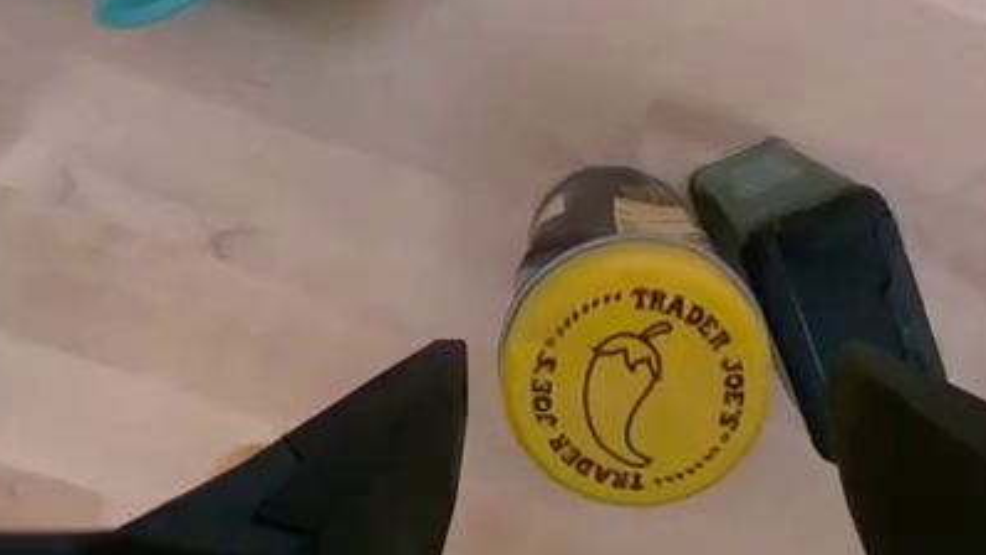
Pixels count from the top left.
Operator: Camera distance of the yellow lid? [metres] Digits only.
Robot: 0.138
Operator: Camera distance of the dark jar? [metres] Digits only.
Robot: 0.164
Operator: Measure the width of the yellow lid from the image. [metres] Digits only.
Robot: 0.047
